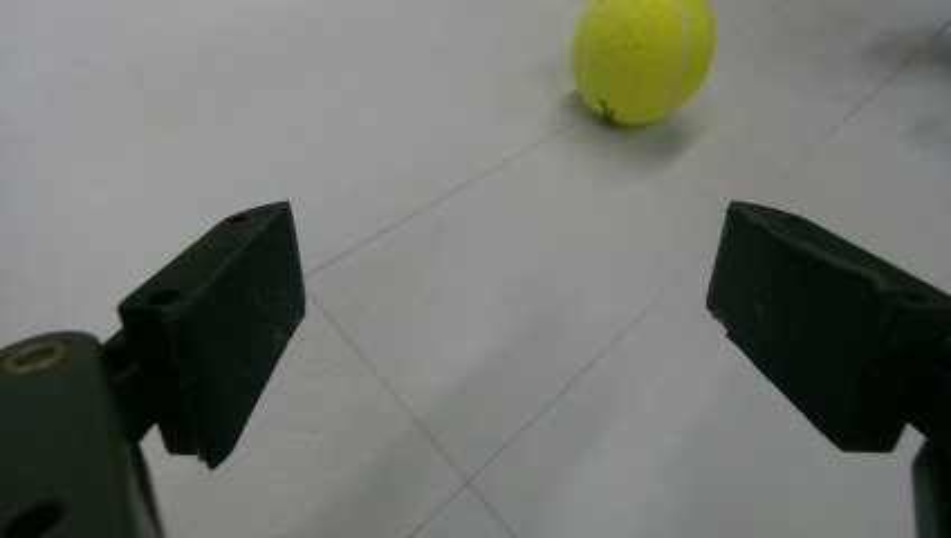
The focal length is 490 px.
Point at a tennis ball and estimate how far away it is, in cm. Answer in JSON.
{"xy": [644, 39], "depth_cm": 20.6}
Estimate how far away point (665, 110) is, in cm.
22.9
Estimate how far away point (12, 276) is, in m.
0.170
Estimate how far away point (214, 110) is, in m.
0.234
